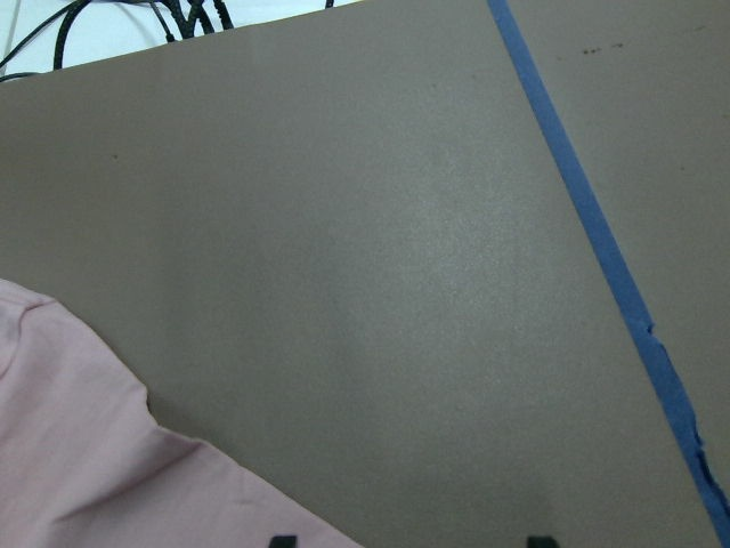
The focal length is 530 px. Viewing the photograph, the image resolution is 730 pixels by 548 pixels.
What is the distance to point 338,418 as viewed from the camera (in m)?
0.199

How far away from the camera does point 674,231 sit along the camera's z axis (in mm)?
219

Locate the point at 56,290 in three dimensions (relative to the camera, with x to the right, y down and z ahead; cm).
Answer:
(-14.2, 0.8, 24.1)

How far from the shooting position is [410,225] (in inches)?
9.23

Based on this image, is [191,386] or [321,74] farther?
[321,74]

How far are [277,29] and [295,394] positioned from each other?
0.705 feet

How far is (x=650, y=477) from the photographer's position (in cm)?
17.8

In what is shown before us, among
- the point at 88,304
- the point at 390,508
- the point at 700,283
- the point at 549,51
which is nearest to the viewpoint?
the point at 390,508

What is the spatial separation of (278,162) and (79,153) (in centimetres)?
11.0

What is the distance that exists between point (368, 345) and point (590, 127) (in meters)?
0.147

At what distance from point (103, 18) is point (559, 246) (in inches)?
19.62

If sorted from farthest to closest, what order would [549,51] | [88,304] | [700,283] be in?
[549,51] → [88,304] → [700,283]

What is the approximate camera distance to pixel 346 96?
275 mm

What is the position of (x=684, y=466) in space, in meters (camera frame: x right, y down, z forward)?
(0.108, 0.066, 0.178)

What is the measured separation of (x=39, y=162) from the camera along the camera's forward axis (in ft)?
0.914

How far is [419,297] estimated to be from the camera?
218 millimetres

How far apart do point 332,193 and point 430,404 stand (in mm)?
108

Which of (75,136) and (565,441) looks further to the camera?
(75,136)

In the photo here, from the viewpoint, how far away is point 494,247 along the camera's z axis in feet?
0.738

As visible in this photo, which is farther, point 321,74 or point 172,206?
point 321,74

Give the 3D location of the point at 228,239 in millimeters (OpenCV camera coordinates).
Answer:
(-63, -15, 243)

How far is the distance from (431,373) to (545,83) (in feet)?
0.524

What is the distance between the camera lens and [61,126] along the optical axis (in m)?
0.289
